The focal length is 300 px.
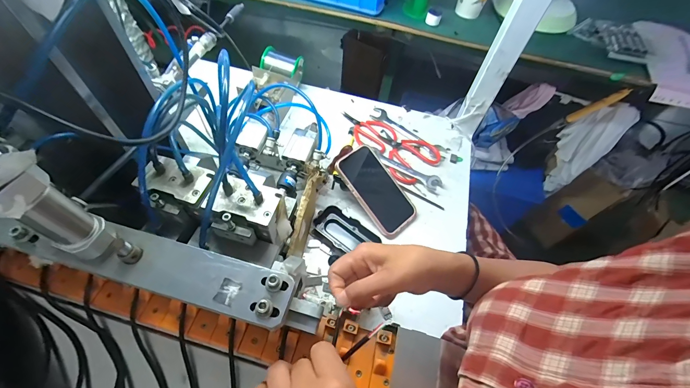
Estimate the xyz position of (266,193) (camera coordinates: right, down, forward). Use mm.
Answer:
(-79, 0, 303)

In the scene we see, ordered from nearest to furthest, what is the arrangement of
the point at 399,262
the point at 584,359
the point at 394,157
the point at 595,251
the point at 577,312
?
the point at 584,359 < the point at 577,312 < the point at 399,262 < the point at 394,157 < the point at 595,251

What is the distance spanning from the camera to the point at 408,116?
648mm

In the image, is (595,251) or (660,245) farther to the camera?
(595,251)

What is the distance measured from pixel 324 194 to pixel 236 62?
90.3cm

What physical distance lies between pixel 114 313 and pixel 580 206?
1.29m

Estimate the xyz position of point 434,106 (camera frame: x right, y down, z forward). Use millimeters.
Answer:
(370, -361, 1240)

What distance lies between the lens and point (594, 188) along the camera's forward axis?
100.4 cm

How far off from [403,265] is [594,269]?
0.490ft

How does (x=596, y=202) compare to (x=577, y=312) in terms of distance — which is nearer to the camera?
(x=577, y=312)

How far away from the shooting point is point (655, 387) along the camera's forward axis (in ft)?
0.53

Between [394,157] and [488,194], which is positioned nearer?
[394,157]

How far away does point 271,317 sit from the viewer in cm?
22.1

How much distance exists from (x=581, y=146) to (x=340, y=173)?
0.78 metres

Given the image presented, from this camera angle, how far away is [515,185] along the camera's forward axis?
39.56 inches

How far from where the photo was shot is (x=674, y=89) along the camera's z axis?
54.5 centimetres

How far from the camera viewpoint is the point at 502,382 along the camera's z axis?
0.699ft

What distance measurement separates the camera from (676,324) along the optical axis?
176 millimetres

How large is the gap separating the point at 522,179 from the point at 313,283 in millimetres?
905

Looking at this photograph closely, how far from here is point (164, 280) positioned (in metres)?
0.23

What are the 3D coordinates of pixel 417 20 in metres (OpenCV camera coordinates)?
(0.144, -0.347, 0.600)

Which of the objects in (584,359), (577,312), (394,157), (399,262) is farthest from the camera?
(394,157)

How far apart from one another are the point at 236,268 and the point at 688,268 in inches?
12.42
